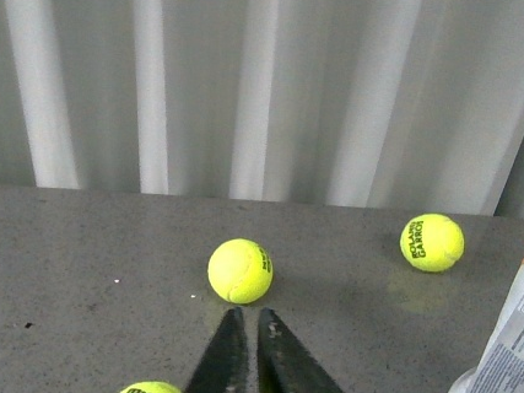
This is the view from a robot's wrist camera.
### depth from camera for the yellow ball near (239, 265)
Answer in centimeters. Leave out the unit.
49.3

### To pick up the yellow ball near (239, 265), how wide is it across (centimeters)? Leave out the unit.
6.5

